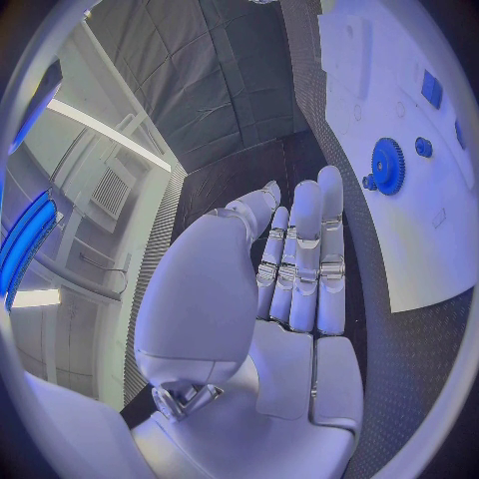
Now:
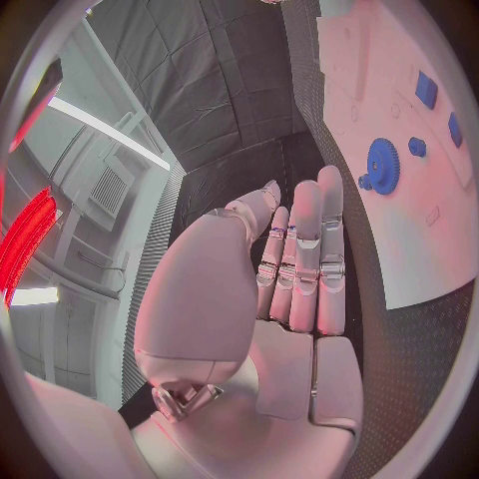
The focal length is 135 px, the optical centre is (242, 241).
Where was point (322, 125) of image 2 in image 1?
[324, 124]
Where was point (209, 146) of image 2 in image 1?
[210, 146]
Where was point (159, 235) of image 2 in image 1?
[161, 236]
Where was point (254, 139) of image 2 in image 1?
[256, 139]
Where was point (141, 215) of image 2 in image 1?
[142, 216]
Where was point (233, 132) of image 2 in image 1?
[233, 132]
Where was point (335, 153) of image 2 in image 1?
[338, 152]
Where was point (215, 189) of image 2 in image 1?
[216, 189]
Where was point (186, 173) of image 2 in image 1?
[187, 174]
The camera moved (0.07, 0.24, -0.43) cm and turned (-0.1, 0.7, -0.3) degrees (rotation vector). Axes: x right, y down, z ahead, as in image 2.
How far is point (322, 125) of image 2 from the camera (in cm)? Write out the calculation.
In image 1: (324, 124)
Lens distortion: too large to triangulate
Depth ≈ 28.3 cm
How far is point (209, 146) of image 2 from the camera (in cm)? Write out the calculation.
In image 1: (210, 146)
Lens distortion: too large to triangulate
Depth ≈ 112.6 cm
